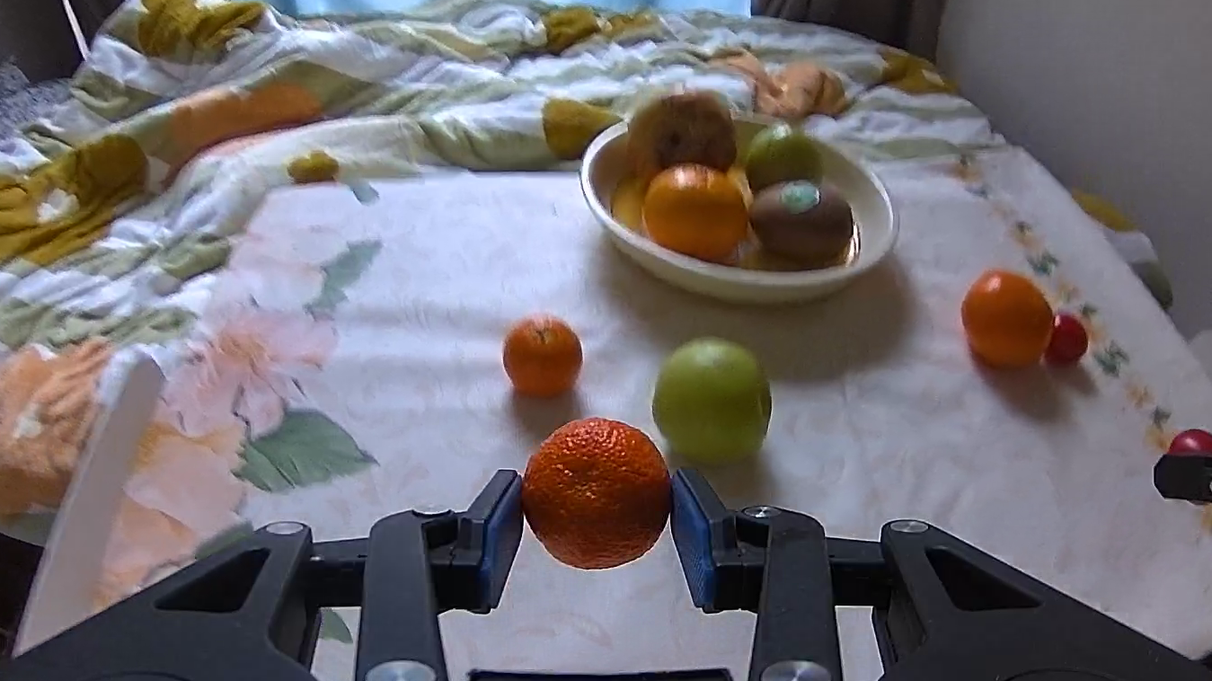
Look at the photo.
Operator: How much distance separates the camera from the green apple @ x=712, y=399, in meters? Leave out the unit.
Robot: 0.262
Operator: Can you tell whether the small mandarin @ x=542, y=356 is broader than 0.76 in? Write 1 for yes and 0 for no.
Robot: 1
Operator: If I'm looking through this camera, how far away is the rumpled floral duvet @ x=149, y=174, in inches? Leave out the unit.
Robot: 30.9
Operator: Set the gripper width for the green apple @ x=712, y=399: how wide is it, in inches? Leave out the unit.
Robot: 1.9
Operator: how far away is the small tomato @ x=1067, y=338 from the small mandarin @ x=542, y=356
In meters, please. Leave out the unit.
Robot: 0.301
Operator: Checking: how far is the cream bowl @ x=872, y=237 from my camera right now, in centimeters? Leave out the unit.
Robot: 37.8
